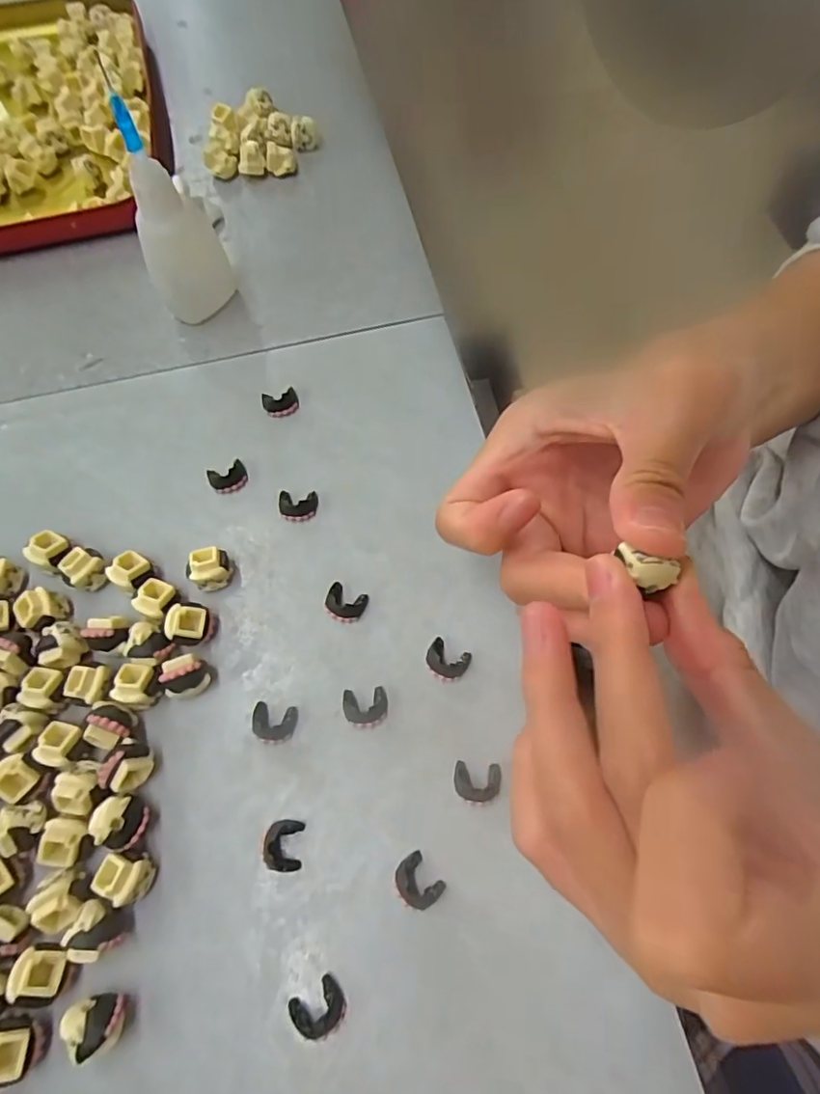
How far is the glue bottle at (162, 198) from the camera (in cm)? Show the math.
Edge pixels: (97, 51), (216, 312)
Real size: about 12.2 cm
Apparent size = sqrt((216 - 97)^2 + (312 - 51)^2) = 287 px
Focal length: about 560 px
Distance = focal length * real size / apparent size = 560 * 12.2 / 287 = 23.8 cm
